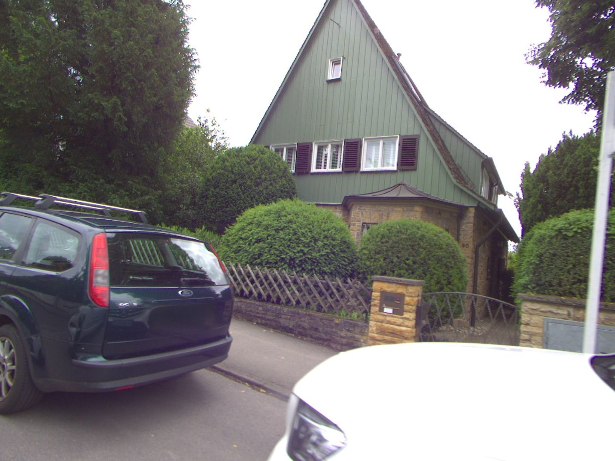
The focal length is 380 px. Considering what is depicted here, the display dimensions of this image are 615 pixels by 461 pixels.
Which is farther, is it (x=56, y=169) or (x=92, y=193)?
(x=56, y=169)

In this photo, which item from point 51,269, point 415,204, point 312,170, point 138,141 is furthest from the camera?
point 312,170

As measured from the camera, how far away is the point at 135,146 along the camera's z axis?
11624mm

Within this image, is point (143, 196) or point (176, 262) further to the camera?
point (143, 196)

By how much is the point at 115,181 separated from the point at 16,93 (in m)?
3.03

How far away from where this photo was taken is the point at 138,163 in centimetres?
1180

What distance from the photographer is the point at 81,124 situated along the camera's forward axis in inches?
401

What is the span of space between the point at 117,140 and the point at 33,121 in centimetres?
267

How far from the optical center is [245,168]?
437 inches

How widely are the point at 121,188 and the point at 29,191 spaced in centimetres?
258

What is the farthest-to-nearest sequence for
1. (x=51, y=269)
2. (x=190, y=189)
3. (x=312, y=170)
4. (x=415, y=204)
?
(x=190, y=189) → (x=312, y=170) → (x=415, y=204) → (x=51, y=269)

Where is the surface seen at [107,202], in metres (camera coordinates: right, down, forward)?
(-5.58, -0.76, 10.65)

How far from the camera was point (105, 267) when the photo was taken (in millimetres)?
2809

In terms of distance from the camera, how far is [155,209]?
12008 mm

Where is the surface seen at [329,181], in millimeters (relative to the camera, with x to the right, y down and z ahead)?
(756, -1577, 12738)

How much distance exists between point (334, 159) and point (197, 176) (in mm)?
4702

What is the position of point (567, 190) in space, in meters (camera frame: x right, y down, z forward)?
(8.81, -1.31, 12.81)

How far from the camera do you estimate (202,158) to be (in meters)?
14.0

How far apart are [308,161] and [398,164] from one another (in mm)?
3152

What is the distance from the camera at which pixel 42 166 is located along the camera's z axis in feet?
36.5

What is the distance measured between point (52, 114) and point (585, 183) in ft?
54.4

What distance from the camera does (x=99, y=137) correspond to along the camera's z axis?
35.9 feet

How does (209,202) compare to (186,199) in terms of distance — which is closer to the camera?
(209,202)
